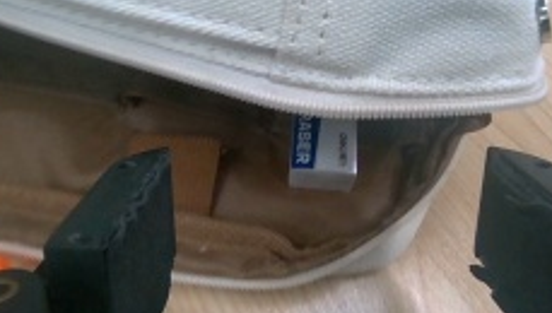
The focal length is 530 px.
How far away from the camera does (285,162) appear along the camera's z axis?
0.488 ft

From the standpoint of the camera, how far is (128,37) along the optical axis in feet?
0.339

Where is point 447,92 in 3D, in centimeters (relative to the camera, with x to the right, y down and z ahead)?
(3.2, -1.2, 9.7)

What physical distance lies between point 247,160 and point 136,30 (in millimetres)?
57

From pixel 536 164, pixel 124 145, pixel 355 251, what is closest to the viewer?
pixel 536 164

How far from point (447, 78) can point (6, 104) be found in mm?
131

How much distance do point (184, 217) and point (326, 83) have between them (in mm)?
63

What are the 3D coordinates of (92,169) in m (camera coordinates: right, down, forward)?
(-0.053, 0.004, 0.151)

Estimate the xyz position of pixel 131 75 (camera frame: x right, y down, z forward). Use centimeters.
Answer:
(-4.5, -2.5, 16.3)

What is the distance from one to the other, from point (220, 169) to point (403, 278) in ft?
0.195

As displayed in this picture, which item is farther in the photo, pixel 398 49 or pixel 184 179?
pixel 184 179

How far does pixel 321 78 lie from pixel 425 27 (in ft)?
0.067

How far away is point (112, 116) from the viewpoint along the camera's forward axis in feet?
0.520

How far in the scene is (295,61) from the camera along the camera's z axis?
95mm

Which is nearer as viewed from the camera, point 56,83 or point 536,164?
point 536,164

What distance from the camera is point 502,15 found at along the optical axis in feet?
0.305

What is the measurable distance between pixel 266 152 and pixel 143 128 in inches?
1.42

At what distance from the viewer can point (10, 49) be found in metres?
0.167

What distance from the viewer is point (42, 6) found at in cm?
10.6

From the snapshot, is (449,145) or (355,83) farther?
(449,145)

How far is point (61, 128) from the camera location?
0.158m

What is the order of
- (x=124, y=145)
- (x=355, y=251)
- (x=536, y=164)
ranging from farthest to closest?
(x=124, y=145) > (x=355, y=251) > (x=536, y=164)

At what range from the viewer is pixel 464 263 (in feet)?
0.485
